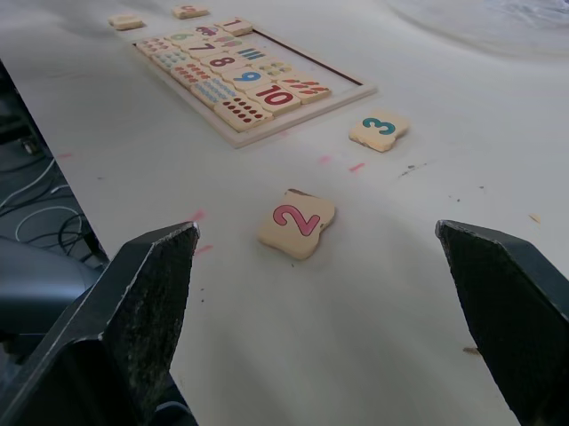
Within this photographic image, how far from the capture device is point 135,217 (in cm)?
16.9

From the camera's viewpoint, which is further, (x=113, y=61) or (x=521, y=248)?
(x=113, y=61)

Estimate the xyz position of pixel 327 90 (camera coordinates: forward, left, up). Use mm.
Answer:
(256, -32, 89)

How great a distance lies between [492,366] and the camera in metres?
0.076

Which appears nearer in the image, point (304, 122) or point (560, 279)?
point (560, 279)

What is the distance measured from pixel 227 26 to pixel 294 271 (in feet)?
0.985

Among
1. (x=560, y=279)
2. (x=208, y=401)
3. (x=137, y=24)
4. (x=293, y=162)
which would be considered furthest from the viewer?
(x=137, y=24)

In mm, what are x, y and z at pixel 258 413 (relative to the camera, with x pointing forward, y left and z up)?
(110, 8, -64)

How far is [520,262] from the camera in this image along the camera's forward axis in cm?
6.9

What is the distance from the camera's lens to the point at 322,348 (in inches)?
4.91

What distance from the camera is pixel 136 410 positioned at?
6.2 cm

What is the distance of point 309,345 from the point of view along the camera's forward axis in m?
0.126

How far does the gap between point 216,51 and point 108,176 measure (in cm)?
17.0

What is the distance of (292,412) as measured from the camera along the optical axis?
0.361ft

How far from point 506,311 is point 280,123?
181 millimetres

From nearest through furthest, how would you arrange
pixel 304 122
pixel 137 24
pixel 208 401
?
1. pixel 208 401
2. pixel 304 122
3. pixel 137 24

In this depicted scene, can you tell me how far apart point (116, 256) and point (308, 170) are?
0.139 meters

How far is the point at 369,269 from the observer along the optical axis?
0.150m

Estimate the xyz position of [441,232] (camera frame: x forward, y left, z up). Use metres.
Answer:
(0.098, -0.045, -0.006)

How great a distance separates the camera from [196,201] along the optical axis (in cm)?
17.8

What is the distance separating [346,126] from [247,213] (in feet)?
0.334

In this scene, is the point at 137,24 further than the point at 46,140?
Yes
